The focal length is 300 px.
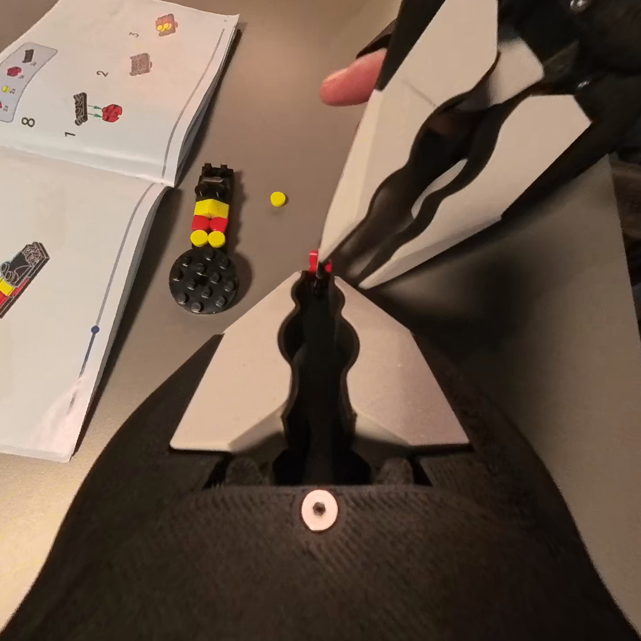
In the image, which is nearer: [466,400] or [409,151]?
[466,400]

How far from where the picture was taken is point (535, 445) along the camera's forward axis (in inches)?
5.77

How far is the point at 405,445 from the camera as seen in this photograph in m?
0.065

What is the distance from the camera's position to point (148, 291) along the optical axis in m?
0.142

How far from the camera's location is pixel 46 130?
0.482ft

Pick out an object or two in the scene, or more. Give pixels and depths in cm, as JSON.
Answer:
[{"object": "partly built model", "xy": [210, 219], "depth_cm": 14.7}, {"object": "black round plate", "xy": [204, 284], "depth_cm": 14.0}, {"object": "loose yellow round stud", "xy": [278, 199], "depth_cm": 15.9}, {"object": "open instruction booklet", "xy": [65, 192], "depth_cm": 13.8}]

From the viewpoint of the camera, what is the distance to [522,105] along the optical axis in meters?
0.100

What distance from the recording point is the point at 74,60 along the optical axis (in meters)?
0.159

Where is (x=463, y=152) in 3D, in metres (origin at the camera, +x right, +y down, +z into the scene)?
(0.087, -0.102, 0.175)

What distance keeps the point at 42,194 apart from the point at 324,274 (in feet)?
0.446

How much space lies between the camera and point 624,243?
0.335m

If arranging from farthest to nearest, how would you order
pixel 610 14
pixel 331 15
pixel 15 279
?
pixel 331 15 > pixel 15 279 > pixel 610 14

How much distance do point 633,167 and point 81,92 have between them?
5.980ft

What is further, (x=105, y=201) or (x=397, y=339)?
(x=105, y=201)

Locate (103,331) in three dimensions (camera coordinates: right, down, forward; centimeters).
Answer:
(-9.3, 0.5, 12.8)

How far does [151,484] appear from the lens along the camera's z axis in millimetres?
59

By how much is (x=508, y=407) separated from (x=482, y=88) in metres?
0.142

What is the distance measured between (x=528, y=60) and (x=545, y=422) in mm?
158
